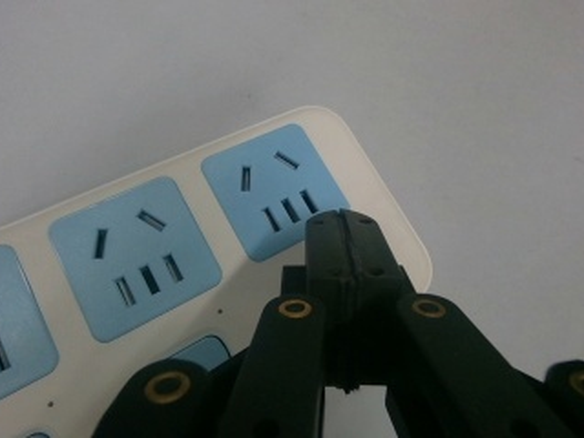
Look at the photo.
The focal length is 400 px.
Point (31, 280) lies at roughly 3.9 inches from the camera.
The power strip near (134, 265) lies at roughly 4.1 inches from the camera.
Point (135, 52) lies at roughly 6.2 inches from the camera.
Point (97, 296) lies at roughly 3.9 inches from the camera.
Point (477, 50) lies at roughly 7.4 inches from the camera.
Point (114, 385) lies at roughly 3.7 inches from the camera.
